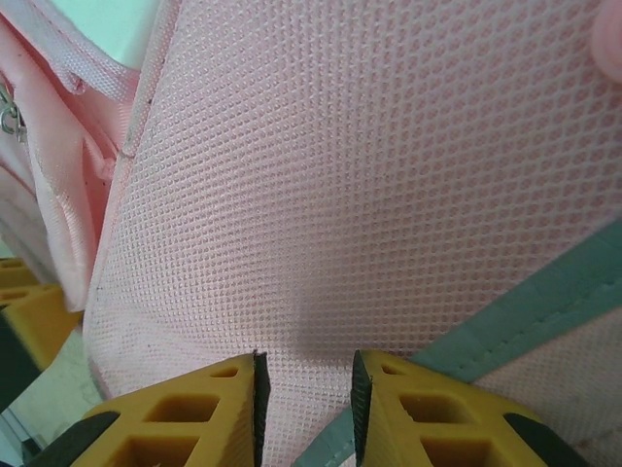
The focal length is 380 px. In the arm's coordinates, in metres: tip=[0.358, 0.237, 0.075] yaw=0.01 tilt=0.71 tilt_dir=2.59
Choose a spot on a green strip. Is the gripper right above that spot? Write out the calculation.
Green strip: at (525, 311)
Going straight down, the gripper lands at: (331, 357)
Error right in the image ≈ 0.044 m
Error up in the image ≈ 0.022 m
Image right, in the arm's axes = (cos(yaw), sin(yaw)) = (cos(0.01), sin(0.01)) = (1.000, 0.010)
Image up, in the arm's axes = (-sin(yaw), cos(yaw)) = (-0.010, 1.000)
Move = error right × image right + error up × image up = 0.044 × (1.000, 0.010) + 0.022 × (-0.010, 1.000) = (0.044, 0.022) m
Goal = tip + move = (0.358, 0.237) + (0.044, 0.022) = (0.402, 0.259) m
Length of the move = √(0.044² + 0.022²) = 0.049 m
Lined up (within 0.02 m)? 0.049 ≥ 0.02, so no
